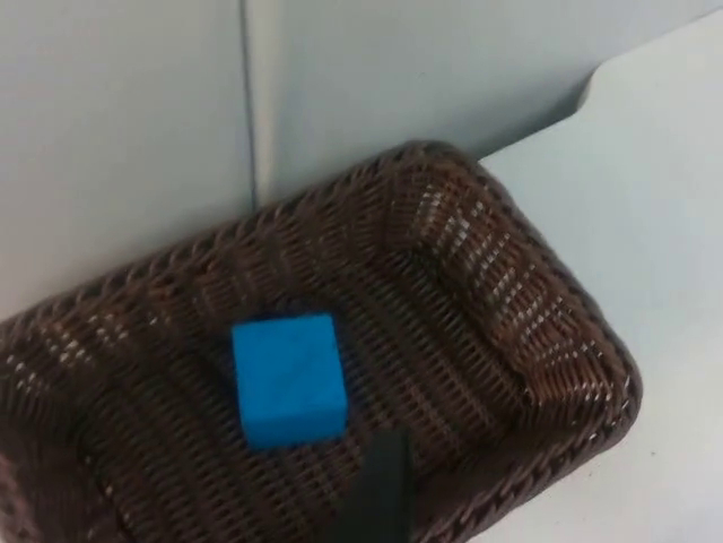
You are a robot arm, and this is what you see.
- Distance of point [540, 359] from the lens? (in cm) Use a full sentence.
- The range from the camera to point [540, 359] is 38.6 cm.
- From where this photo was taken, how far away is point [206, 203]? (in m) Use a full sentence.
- From the lens, point [206, 203] is about 0.387 m away.
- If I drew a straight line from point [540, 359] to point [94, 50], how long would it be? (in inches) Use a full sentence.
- The real-world distance between point [540, 359] and point [94, 50] is approximately 10.5 in.
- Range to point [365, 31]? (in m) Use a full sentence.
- The estimated depth of point [365, 31] from the camera is 0.338 m.
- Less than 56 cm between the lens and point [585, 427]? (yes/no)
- Yes
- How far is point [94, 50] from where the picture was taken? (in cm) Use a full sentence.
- Looking through the camera, point [94, 50] is about 25.8 cm away.
